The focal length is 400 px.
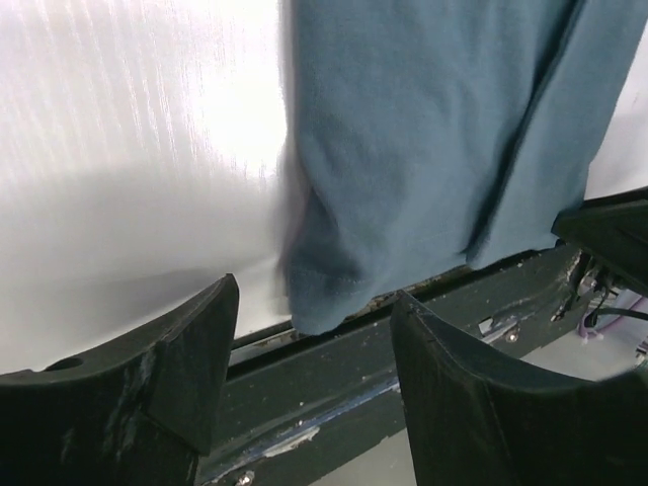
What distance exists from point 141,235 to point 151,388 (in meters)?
0.062

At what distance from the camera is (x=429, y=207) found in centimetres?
18.6

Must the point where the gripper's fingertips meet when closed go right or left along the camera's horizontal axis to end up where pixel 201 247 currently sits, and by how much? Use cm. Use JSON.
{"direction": "left", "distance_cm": 4.0}

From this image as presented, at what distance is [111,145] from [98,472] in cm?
8.6

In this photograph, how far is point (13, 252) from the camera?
114mm

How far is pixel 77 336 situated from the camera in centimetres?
13.6

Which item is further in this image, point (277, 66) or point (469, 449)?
point (277, 66)

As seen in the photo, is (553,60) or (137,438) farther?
(553,60)

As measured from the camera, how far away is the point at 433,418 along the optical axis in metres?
0.091

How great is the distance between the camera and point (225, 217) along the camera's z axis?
0.476 ft

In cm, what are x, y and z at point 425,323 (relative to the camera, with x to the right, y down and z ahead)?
(2.7, 2.0, 10.6)

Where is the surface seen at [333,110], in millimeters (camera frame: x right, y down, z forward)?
(2, -47, 137)

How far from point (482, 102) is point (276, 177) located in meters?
0.095

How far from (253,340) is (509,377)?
0.431 ft

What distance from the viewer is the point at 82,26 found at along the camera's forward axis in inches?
3.90

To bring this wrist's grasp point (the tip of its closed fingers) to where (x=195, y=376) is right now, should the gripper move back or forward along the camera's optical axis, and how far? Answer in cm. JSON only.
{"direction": "back", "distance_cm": 3.5}

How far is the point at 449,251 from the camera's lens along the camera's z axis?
21.7cm

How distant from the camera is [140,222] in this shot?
12.9 centimetres

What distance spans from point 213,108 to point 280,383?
140 mm

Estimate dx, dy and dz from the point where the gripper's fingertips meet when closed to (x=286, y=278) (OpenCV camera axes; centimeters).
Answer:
(-1.2, -0.5, 2.6)

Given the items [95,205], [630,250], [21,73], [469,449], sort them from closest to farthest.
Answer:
[469,449] < [21,73] < [95,205] < [630,250]

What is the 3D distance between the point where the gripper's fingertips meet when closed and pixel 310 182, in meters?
0.044

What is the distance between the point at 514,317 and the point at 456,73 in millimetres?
240

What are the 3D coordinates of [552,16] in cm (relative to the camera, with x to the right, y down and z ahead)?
(9.6, -9.8, 16.7)

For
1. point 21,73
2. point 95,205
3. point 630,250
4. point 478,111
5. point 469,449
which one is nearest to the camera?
point 469,449

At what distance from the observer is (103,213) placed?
0.400 feet
